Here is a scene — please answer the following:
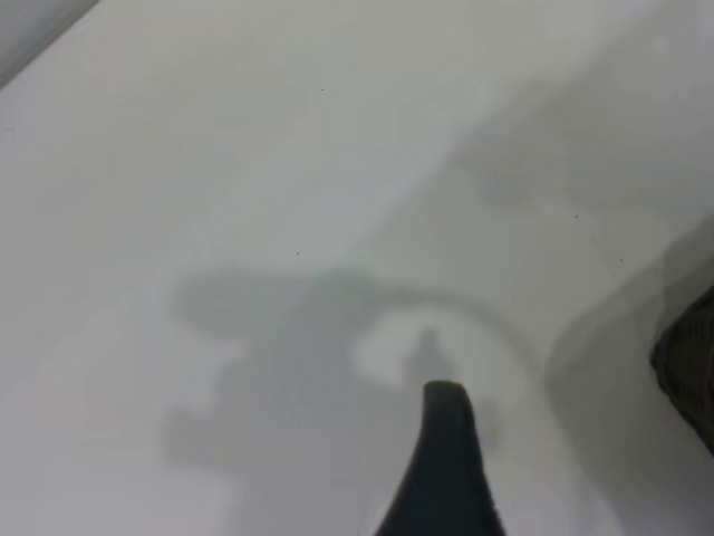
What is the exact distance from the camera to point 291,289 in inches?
13.51

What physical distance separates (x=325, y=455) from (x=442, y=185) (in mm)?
149

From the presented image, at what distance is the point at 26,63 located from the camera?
0.341 m

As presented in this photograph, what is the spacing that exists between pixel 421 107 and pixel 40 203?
0.629 feet

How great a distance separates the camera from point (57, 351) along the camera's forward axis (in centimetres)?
32.9

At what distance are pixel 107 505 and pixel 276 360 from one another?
10.5 centimetres

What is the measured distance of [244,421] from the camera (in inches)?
13.34

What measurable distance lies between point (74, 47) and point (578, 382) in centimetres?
30.1

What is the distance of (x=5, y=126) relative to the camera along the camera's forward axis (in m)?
0.331

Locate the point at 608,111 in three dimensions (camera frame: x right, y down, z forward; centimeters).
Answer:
(12.6, -8.5, 35.6)

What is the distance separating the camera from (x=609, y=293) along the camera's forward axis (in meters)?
0.354

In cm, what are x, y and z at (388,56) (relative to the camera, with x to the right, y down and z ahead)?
(1.2, -11.2, 34.9)

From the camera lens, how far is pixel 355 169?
346 millimetres

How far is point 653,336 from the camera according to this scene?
356 millimetres

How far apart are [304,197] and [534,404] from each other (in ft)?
0.519

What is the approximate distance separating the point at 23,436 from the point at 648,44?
36.7 centimetres

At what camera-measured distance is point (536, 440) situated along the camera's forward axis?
35.0cm

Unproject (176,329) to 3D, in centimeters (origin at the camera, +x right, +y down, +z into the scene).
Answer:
(-9.2, 2.6, 33.6)
